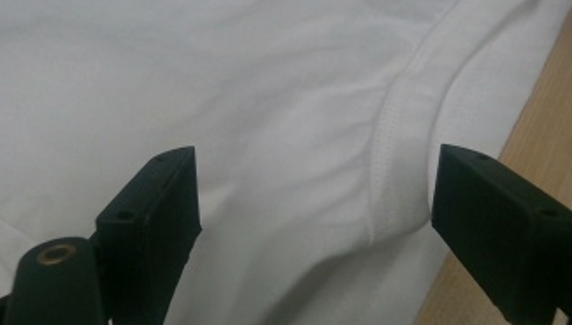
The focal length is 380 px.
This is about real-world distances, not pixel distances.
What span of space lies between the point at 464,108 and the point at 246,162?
0.082 m

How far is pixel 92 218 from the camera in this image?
12.8 cm

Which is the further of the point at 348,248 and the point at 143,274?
the point at 348,248

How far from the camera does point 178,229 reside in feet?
0.274

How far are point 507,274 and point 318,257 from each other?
56mm

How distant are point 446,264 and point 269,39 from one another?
105 millimetres

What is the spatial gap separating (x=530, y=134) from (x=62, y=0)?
0.655 ft

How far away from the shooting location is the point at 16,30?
159mm

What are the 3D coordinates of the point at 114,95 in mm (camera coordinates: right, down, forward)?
(-67, -26, 146)

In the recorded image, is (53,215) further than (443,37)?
No

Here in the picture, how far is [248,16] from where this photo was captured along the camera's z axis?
0.158m

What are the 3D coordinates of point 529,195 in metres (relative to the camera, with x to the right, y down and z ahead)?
(0.045, 0.006, 0.072)

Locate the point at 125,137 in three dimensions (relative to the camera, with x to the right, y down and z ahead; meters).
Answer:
(-0.059, -0.009, 0.139)

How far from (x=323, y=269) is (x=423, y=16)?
0.111 m

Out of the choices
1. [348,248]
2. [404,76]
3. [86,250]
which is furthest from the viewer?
[404,76]

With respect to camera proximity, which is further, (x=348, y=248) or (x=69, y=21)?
(x=69, y=21)

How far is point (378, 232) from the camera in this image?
4.54 inches

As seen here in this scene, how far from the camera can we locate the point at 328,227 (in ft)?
0.401

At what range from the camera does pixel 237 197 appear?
5.09 inches

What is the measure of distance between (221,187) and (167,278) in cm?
5.5

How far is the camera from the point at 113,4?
0.163 meters

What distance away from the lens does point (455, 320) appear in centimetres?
11.5

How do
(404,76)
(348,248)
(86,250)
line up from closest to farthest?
1. (86,250)
2. (348,248)
3. (404,76)
